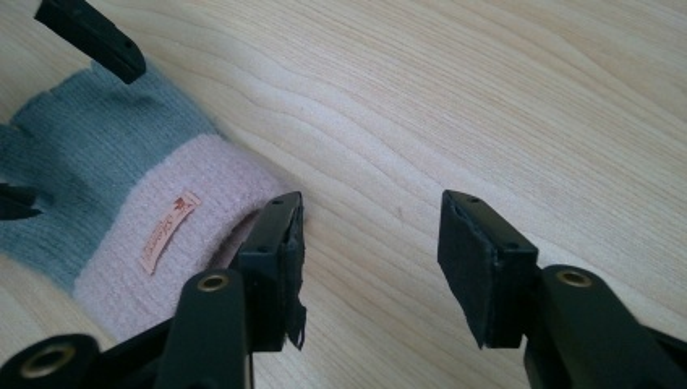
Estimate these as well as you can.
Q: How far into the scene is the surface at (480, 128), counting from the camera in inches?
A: Around 6.9 inches.
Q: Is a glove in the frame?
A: Yes.
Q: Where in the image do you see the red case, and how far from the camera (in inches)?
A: Not in view.
